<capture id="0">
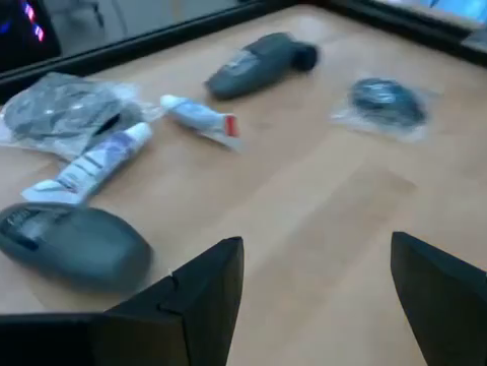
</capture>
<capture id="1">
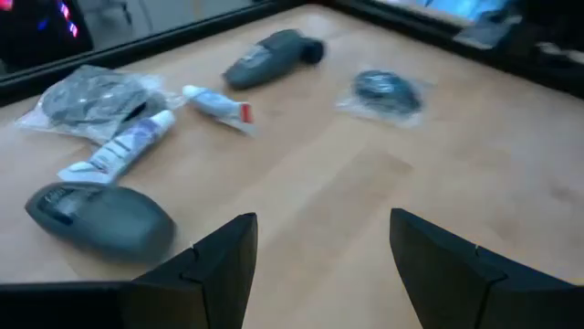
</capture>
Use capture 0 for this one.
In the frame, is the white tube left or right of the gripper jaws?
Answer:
left
